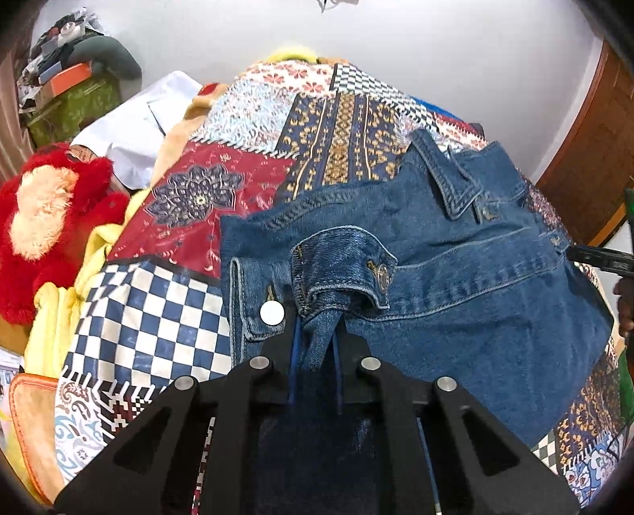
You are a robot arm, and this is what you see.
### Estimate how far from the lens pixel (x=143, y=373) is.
12.9 cm

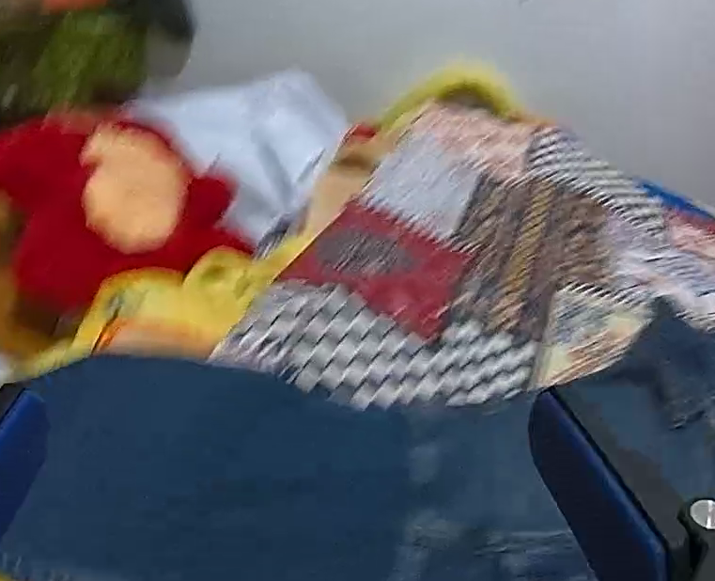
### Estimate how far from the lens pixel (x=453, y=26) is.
147.4 cm

